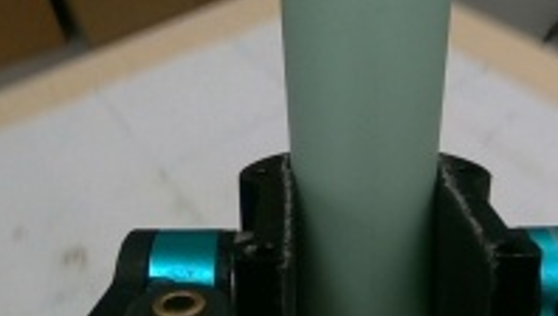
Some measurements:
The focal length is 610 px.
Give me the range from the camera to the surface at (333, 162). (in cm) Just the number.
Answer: 8.8
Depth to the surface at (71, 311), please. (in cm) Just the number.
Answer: 35.6
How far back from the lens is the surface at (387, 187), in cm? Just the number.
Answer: 8.9
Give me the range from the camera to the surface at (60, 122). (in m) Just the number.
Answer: 0.508
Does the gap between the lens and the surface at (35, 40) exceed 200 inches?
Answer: No.
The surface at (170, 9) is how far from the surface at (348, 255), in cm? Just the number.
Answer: 211.2
